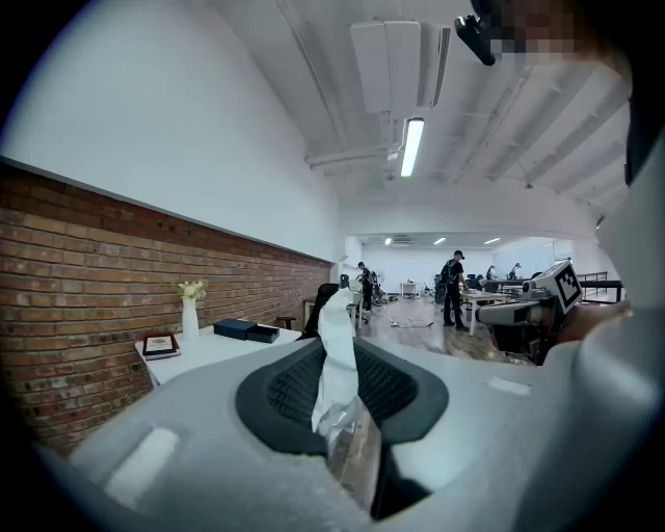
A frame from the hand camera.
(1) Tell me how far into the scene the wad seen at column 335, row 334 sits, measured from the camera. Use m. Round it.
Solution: Looks like 0.09m.
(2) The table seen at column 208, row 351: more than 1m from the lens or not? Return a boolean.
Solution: False
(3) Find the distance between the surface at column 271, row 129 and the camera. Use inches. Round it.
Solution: It's roughly 48in from the lens.
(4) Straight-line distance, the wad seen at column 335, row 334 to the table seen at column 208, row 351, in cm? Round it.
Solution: It's about 87cm.
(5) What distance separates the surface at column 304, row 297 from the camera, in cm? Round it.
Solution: Approximately 238cm.
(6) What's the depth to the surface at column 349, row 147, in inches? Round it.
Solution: 89in, roughly.
